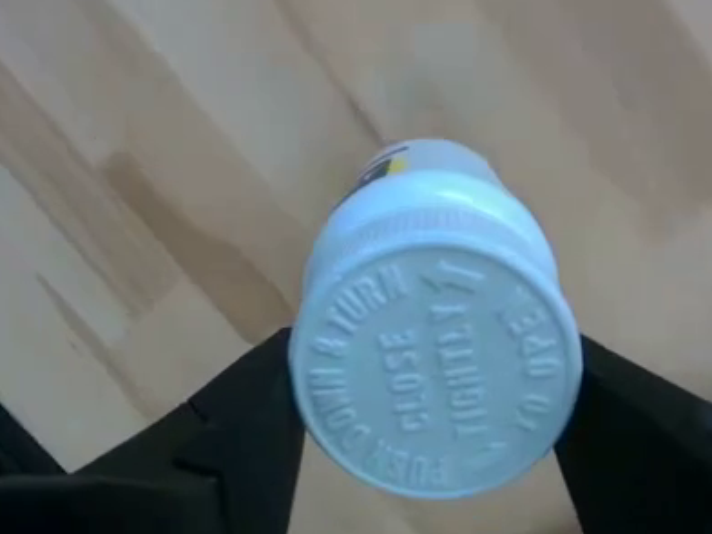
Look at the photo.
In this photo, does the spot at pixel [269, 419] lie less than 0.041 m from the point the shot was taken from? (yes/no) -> No.
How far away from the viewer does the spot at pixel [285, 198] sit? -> 0.20 m from the camera.
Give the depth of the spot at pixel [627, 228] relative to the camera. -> The depth is 0.19 m.
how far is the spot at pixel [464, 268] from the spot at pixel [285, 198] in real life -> I'd say 0.13 m.
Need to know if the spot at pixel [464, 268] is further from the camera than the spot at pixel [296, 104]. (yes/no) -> No.
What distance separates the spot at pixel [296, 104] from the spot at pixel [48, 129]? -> 0.09 m
